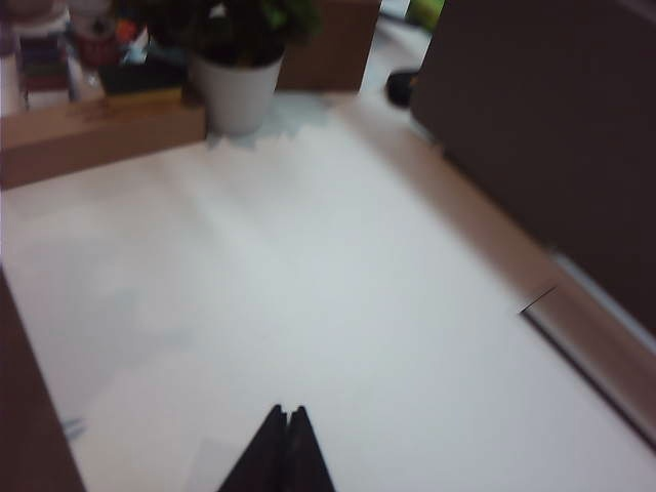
Operator: For the log: distance between the long cardboard box seen at (98, 139) and the potted plant seen at (239, 62)?
Robot: 0.226m
Operator: Judging from the image, how far is the spot at pixel (242, 443) from the spot at pixel (420, 334)?
Robot: 0.258m
Operator: does the potted plant seen at (239, 62) sit further than 0.3m away from the lens
Yes or no?
Robot: Yes
Operator: How far into the scene is the long cardboard box seen at (98, 139), counting from the camera?
Robot: 0.647m
Operator: Find how much deeper the spot at pixel (516, 254) is than the spot at pixel (544, 394) in this image.
Robot: 0.134m
Operator: Am I right that the spot at pixel (420, 334) is closer to the camera than the spot at pixel (242, 443), or not? Yes or no?
Robot: No
Operator: whats closer to the camera the spot at pixel (436, 315) or the spot at pixel (230, 347)
Robot: The spot at pixel (230, 347)
Operator: What's the distance between the spot at pixel (516, 254) and the spot at pixel (182, 190)?
Robot: 0.514m
